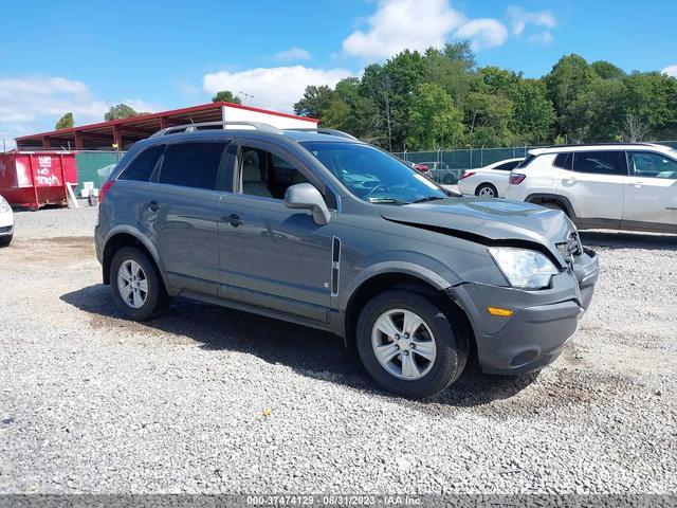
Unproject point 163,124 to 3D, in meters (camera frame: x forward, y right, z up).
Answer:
(35.38, -11.72, 8.68)

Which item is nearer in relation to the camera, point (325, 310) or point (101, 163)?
point (325, 310)

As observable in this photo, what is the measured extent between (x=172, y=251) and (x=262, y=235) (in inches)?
45.5

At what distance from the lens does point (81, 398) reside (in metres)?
3.61

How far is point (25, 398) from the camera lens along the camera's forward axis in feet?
11.9

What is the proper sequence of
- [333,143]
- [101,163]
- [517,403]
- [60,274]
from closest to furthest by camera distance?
[517,403] → [333,143] → [60,274] → [101,163]

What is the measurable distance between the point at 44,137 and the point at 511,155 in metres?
42.7

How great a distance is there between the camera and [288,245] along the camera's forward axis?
412 centimetres

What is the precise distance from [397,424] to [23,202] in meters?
19.3

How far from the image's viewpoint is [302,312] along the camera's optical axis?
413cm

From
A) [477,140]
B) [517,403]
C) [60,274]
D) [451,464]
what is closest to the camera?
[451,464]

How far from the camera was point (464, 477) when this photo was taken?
2.73 meters

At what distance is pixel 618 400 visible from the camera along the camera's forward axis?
3.59 m

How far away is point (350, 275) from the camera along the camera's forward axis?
3787mm

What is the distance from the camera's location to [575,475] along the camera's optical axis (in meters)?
2.74

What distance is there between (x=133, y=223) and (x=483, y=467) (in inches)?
156

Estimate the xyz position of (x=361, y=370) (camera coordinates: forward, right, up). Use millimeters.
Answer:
(4156, 179, -920)

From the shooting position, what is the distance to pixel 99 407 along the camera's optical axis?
3.48 meters

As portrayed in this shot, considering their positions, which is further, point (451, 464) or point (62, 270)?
point (62, 270)

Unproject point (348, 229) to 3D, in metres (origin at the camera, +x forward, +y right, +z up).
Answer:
(3.84, 0.07, 0.18)

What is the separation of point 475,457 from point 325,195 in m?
2.12

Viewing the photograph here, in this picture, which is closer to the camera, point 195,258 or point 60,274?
point 195,258

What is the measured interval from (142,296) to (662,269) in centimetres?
702
